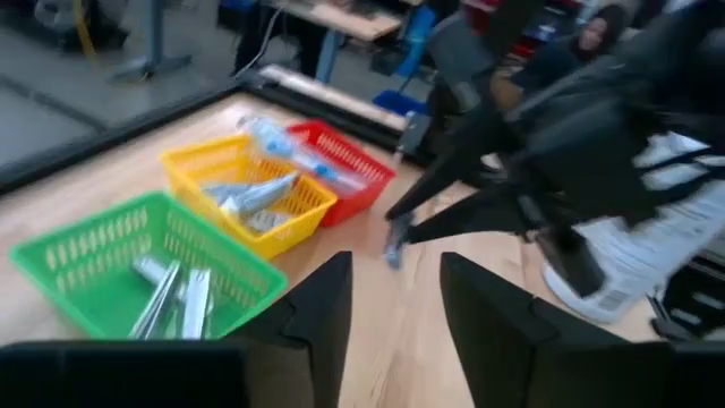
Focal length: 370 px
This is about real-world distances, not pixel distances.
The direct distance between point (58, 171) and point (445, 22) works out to 41.3 centimeters.
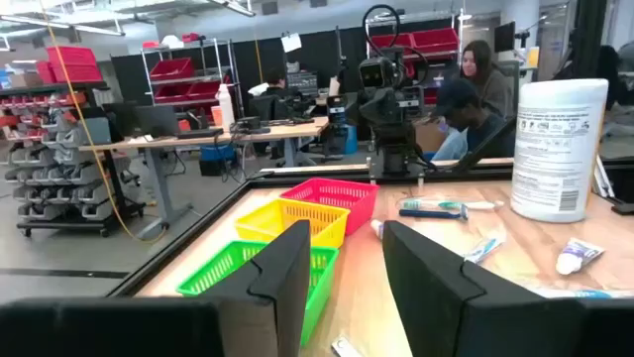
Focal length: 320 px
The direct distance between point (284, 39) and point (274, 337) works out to 489.4 centimeters.
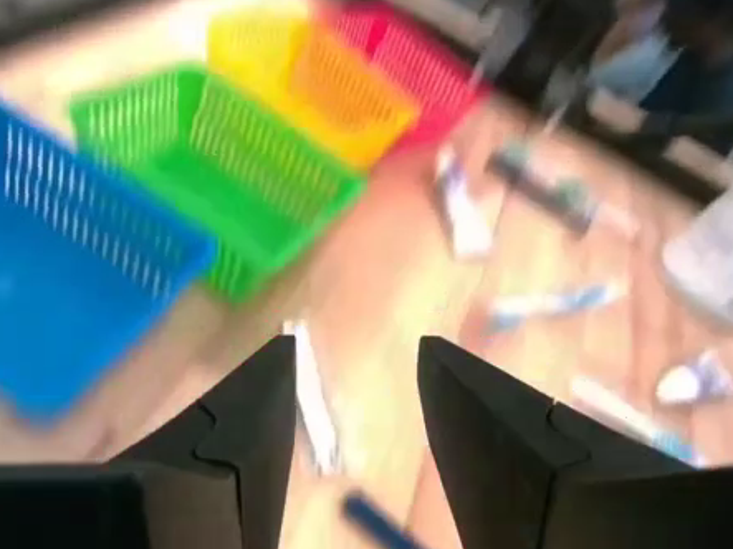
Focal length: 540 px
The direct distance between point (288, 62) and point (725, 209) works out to 41.1 centimeters.
